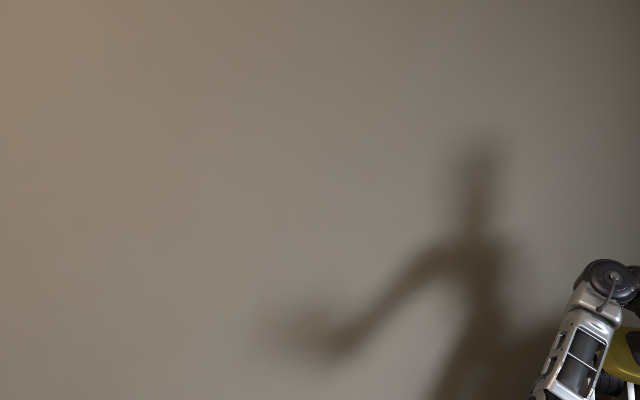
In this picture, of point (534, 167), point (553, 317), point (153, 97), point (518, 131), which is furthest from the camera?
point (553, 317)

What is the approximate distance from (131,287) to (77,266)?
11.4cm

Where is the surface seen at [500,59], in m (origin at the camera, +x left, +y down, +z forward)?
(-0.504, -0.393, 1.196)

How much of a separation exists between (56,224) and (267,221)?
423 mm

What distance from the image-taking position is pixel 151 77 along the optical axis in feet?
2.646

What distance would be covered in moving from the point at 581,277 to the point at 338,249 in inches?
21.53

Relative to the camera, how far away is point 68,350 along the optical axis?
2.894ft

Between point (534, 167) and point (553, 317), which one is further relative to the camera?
point (553, 317)

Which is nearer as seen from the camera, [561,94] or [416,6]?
[416,6]

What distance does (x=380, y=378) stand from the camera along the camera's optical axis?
1353 millimetres

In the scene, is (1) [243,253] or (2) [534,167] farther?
(2) [534,167]

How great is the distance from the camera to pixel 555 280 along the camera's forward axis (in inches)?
65.21

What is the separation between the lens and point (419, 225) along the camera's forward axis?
1.238m

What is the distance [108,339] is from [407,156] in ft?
2.733

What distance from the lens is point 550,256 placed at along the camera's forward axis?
62.71 inches

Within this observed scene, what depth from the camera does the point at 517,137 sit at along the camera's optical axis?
1321 mm

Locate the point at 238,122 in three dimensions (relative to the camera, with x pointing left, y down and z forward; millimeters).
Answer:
(173, -164, 907)

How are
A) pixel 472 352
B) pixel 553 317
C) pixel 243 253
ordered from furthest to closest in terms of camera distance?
pixel 553 317, pixel 472 352, pixel 243 253

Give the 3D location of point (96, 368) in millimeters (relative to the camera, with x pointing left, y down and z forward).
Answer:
(480, 362, 920)

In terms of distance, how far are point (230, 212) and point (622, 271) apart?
0.799m

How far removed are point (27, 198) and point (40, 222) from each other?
50 millimetres

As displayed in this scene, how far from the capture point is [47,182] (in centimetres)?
77.8

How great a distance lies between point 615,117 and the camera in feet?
5.011
